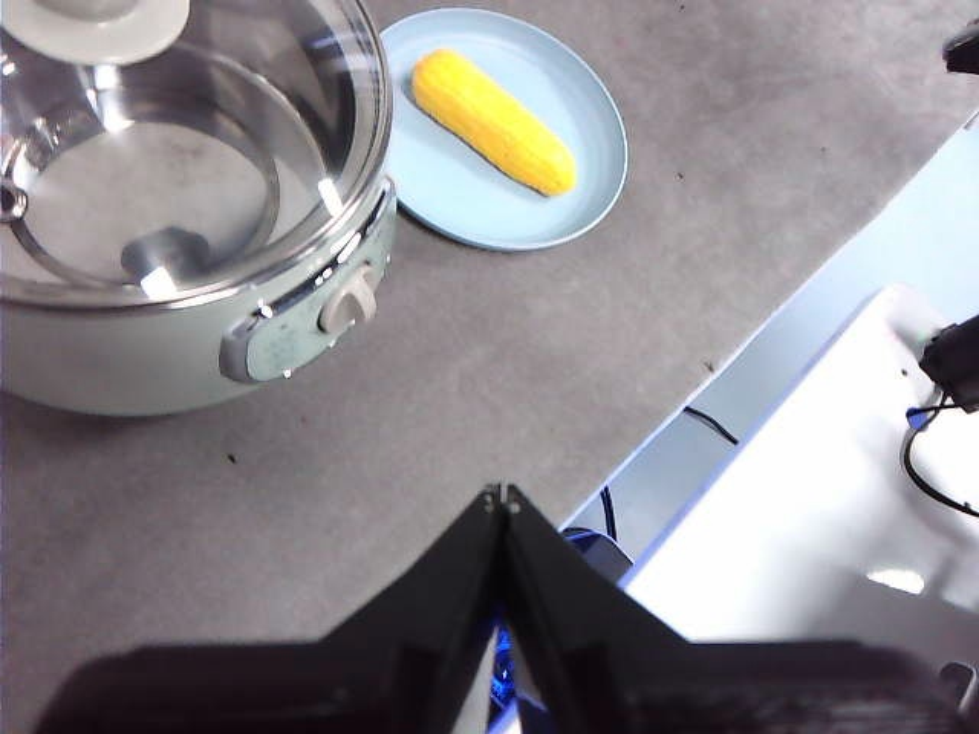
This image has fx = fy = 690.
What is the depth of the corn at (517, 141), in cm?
46.8
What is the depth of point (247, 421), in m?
0.39
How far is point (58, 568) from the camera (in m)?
0.34
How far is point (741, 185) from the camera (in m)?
0.56
